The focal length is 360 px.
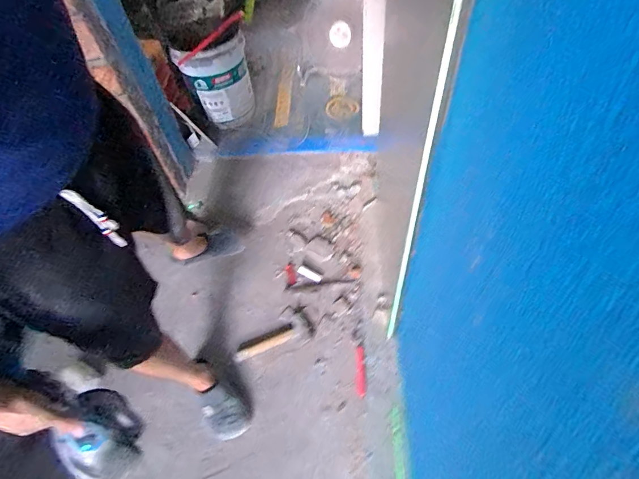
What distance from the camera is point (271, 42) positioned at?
5.653 ft

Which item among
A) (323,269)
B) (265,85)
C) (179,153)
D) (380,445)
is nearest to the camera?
(380,445)

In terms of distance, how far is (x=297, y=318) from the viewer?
1100mm

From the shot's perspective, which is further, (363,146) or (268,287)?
(363,146)

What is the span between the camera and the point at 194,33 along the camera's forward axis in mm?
1433

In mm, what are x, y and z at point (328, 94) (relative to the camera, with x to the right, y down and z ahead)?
(41, -628, 1564)

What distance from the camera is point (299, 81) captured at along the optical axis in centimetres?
161.3

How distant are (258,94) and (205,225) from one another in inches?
29.37

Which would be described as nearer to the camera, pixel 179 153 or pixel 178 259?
pixel 178 259

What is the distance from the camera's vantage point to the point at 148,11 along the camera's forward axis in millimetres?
1486

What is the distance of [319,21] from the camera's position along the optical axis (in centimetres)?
173.8

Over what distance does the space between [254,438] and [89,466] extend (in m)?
0.46

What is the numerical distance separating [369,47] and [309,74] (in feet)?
1.28

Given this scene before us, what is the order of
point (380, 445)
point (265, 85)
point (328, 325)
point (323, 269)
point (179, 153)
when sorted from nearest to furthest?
point (380, 445) < point (328, 325) < point (323, 269) < point (179, 153) < point (265, 85)

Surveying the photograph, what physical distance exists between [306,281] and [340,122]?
705mm

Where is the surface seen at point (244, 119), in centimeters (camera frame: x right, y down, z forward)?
(-31.8, -51.0, 152.7)

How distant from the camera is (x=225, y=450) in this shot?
2.904ft

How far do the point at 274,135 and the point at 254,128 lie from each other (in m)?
0.09

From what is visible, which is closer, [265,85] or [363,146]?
[363,146]

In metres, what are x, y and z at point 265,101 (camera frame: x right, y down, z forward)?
(-0.247, -0.630, 1.646)

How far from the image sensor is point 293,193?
4.482 feet

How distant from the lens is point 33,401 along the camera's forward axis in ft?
1.53

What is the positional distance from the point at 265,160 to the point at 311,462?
1.05 m
